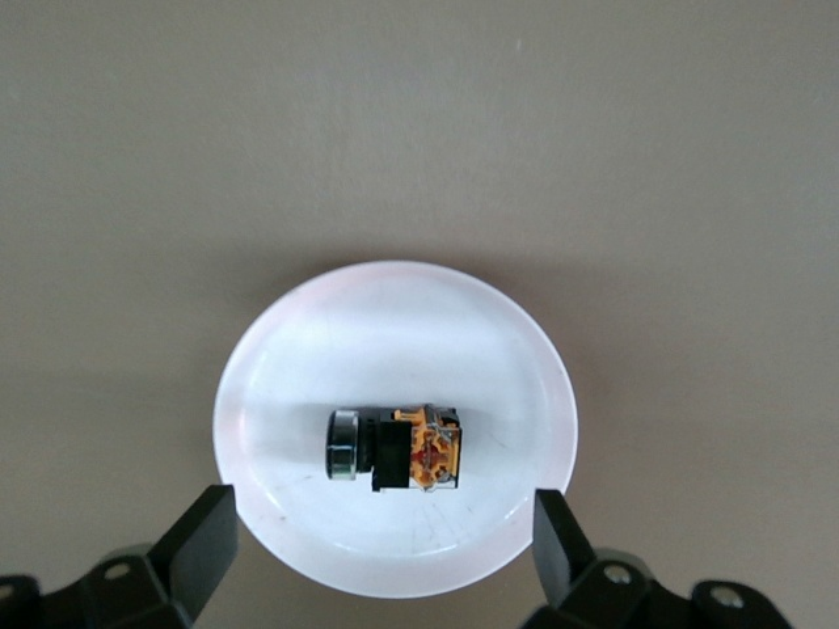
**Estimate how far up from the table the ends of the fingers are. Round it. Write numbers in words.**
Eleven centimetres

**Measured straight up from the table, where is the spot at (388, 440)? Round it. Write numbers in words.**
Three centimetres

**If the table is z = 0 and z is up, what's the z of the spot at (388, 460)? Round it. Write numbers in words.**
Three centimetres

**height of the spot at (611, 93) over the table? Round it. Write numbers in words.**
Zero centimetres

